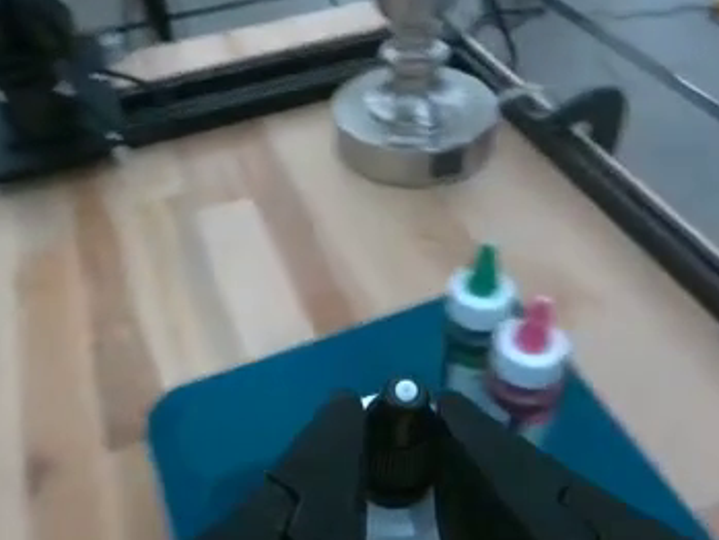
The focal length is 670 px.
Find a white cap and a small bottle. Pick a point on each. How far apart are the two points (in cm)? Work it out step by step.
White cap: pixel (478, 314), depth ≈ 29.0 cm
Small bottle: pixel (532, 347), depth ≈ 26.6 cm
Gap across the image ≈ 2.1 cm
Depth gap = 29.0 - 26.6 = 2.4 cm
Distance = sqrt(gap across the image^2 + depth gap^2) = sqrt(2.1^2 + 2.4^2) = 3.2 cm
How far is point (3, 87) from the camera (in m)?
0.505
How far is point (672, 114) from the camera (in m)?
2.093
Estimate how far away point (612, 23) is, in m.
2.549
